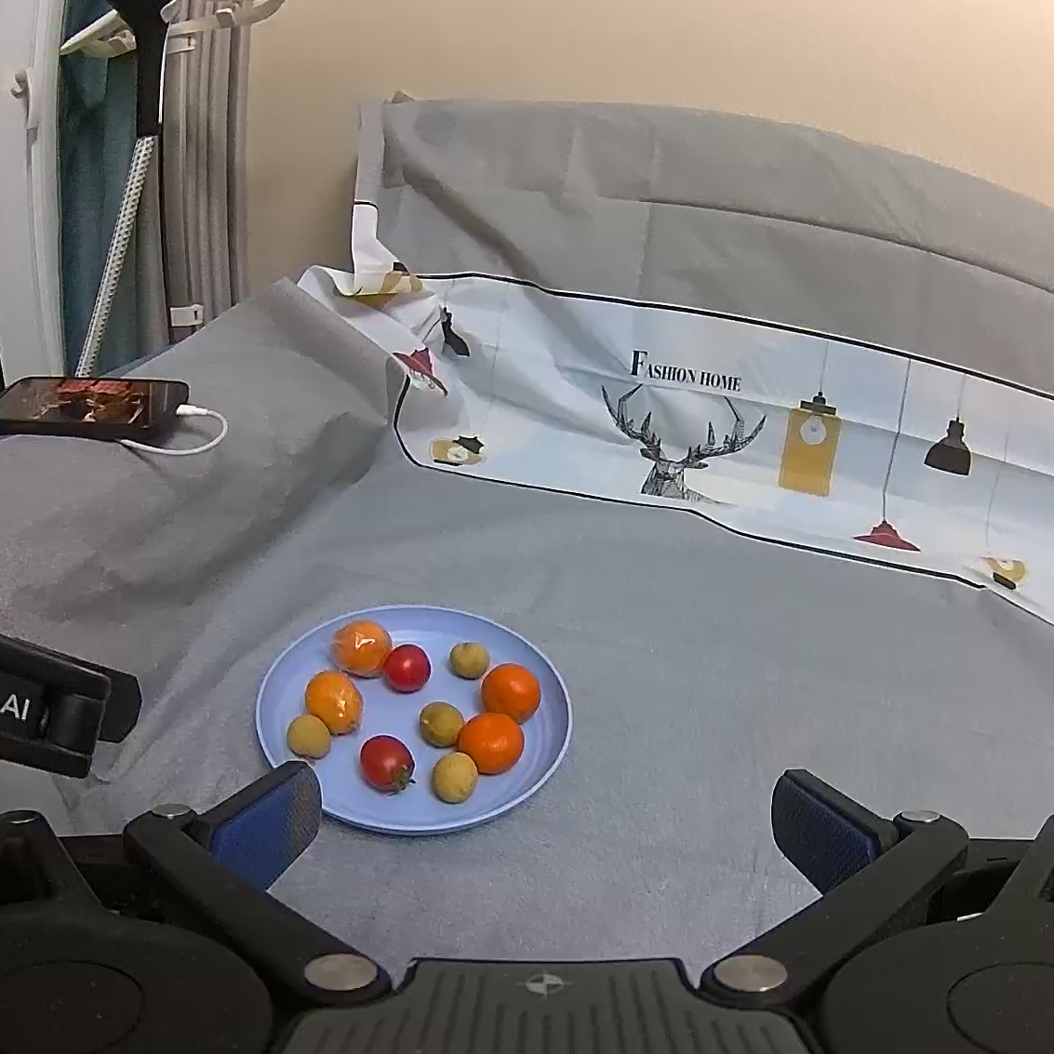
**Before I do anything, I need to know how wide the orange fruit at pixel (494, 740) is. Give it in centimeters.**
About 3.3 centimeters.

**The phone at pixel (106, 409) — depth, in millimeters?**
About 392 millimeters.

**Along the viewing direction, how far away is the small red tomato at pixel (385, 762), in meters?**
About 0.375 meters.

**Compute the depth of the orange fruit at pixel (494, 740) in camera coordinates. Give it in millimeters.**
About 395 millimeters.

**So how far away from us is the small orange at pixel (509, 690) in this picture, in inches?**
About 16.7 inches.

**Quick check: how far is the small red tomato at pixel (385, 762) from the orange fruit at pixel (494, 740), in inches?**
About 2.5 inches.

